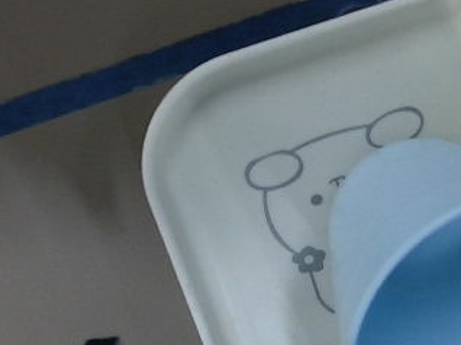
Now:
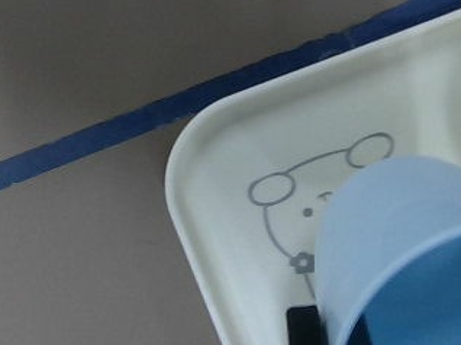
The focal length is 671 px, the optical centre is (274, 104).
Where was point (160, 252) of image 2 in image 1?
[134, 244]
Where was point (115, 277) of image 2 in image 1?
[77, 271]
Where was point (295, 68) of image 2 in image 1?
[310, 23]
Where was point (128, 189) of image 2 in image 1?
[96, 165]
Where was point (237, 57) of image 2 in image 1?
[238, 5]
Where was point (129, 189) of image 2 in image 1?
[98, 165]
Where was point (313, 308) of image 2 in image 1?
on the gripper
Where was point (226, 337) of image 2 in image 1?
out of view
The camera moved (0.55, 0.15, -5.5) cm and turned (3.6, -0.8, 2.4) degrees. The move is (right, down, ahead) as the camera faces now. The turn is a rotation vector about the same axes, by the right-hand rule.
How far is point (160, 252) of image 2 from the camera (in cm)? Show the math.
Match in image 1: (134, 244)
Lens distortion: small
Without the rotation = (134, 244) rotated by (-3.6, 0.8, -2.4) degrees = (149, 294)
Parallax in y = 294 - 252 = 42 px
Pixels from centre = 294 - 104 = 190 px
Depth = (focal length * move down - pixels from centre * move ahead) / parallax = (671 * 0.15 - 190 * (-5.5)) / 42 = (100.65 - (-1045)) / 42 = 1145.65 / 42 = 27.3 cm
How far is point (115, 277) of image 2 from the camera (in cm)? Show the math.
Match in image 1: (77, 271)
Lens distortion: small
Without the rotation = (77, 271) rotated by (-3.6, 0.8, -2.4) degrees = (92, 324)
Parallax in y = 324 - 277 = 47 px
Pixels from centre = 324 - 104 = 220 px
Depth = (focal length * move down - pixels from centre * move ahead) / parallax = (671 * 0.15 - 220 * (-5.5)) / 47 = (100.65 - (-1210)) / 47 = 1310.65 / 47 = 27.9 cm
